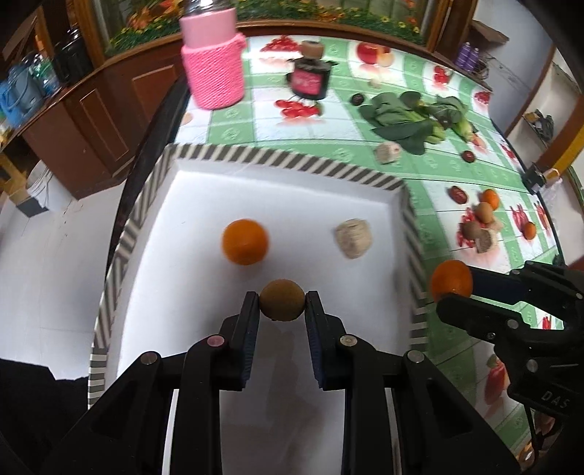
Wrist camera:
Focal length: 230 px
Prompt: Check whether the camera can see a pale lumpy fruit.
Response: Yes

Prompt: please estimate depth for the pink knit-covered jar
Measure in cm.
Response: Depth: 19.9 centimeters.

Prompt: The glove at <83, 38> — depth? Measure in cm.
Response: I don't see the glove anywhere in the frame.

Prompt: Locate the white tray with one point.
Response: <255, 190>

